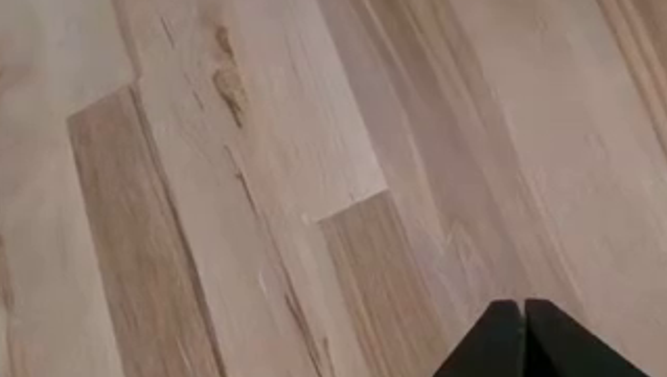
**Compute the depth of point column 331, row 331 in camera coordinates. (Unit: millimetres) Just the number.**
261

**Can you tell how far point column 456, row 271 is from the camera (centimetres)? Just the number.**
25

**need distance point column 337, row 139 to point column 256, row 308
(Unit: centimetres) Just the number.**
7

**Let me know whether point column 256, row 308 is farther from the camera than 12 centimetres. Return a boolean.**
true

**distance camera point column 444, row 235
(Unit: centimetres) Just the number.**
25

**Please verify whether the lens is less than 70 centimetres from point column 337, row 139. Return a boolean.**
true

